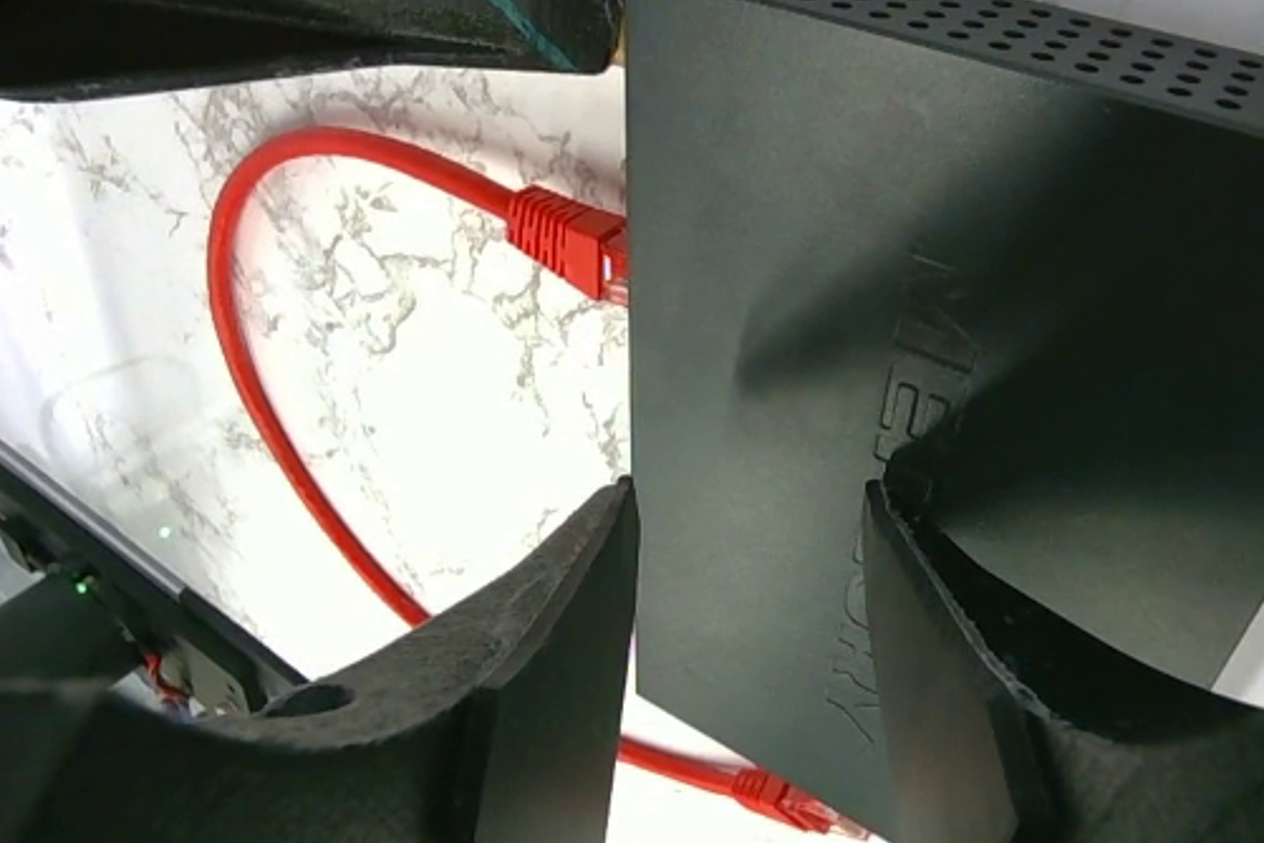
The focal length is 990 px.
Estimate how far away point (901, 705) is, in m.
0.113
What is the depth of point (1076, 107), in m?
0.104
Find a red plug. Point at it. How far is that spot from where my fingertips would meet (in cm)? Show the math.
Where the fingertips would meet: pixel (746, 511), depth ≈ 14.9 cm
Red plug: pixel (576, 238), depth ≈ 16.9 cm
Forward = object depth - fingertip depth = 16.9 - 14.9 = 2.0 cm
Right of the fingertips ≈ -2.9 cm
Down from the fingertips ≈ -4.4 cm
Distance = √(forward² + right² + down²) = √(2.0² + (-2.9)² + (-4.4)²) = 5.6 cm
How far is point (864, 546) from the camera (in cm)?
15.4
